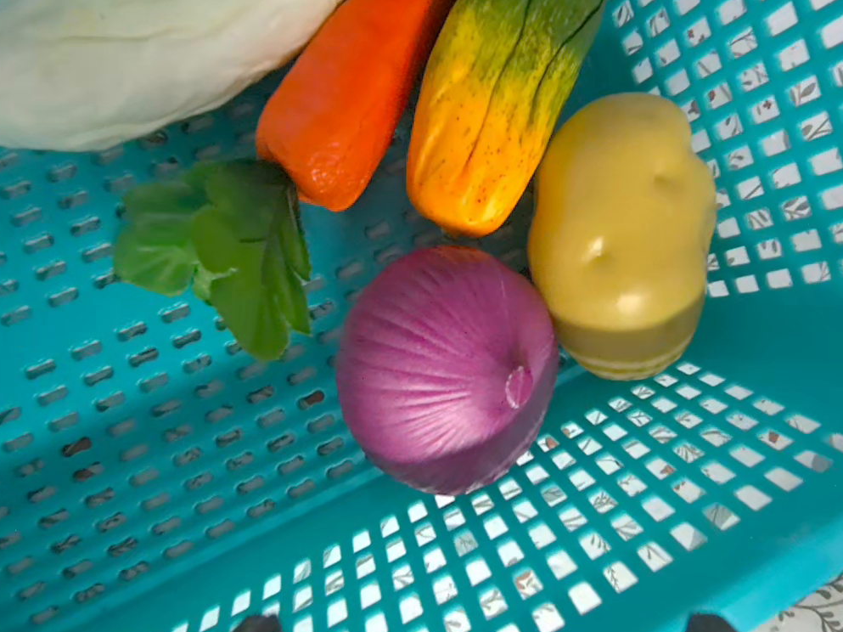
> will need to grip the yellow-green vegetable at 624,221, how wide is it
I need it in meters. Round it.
roughly 0.06 meters
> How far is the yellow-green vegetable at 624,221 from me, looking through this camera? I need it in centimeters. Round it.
Estimated at 18 centimeters.
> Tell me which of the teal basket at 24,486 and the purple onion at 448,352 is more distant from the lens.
Probably the teal basket.
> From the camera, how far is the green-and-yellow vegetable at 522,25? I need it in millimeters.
Roughly 181 millimeters.
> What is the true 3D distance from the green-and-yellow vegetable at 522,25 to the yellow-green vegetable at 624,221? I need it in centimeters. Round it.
About 7 centimeters.
